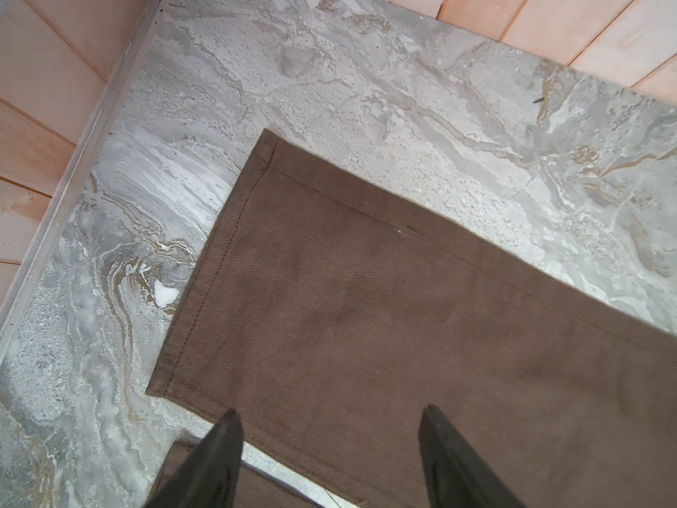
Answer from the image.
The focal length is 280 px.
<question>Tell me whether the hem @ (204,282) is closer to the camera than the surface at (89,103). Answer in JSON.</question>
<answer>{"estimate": true}</answer>
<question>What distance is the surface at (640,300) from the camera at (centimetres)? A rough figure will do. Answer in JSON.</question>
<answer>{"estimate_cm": 24}</answer>
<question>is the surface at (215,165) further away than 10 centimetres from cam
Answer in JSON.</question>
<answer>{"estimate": true}</answer>
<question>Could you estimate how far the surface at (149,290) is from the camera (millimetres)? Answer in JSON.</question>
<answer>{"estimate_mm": 228}</answer>
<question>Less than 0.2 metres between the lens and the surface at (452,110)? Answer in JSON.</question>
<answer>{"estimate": false}</answer>
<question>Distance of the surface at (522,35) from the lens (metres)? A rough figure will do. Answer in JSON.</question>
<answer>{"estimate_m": 0.28}</answer>
